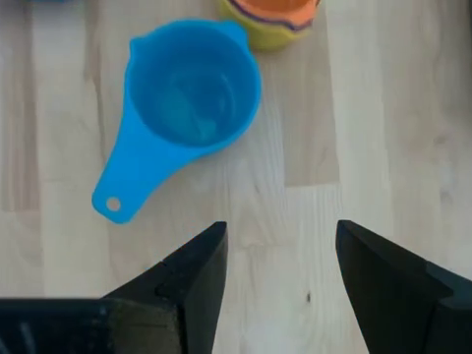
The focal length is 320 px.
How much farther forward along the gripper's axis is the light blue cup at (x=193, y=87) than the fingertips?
About 6.5 in

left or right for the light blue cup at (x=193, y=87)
Left

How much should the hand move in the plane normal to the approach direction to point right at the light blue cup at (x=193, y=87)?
2.2 in left / 1.4 in up

